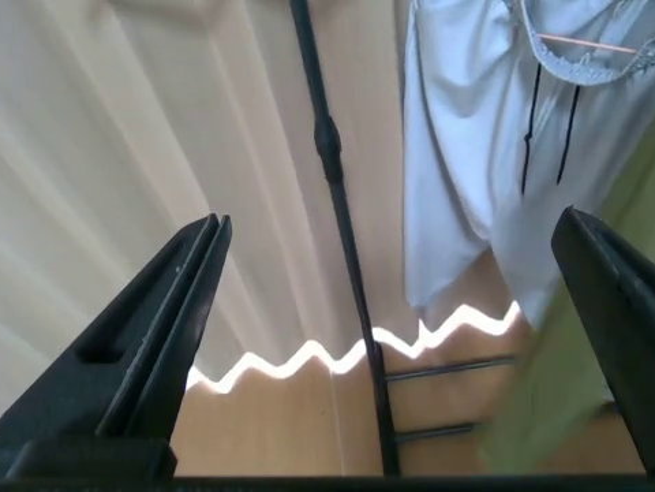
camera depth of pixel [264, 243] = 94.1 centimetres
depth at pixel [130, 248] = 89.6 centimetres
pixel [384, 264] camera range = 101.1 centimetres
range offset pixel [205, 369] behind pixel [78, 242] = 38.8 centimetres
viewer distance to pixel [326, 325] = 116.4 centimetres
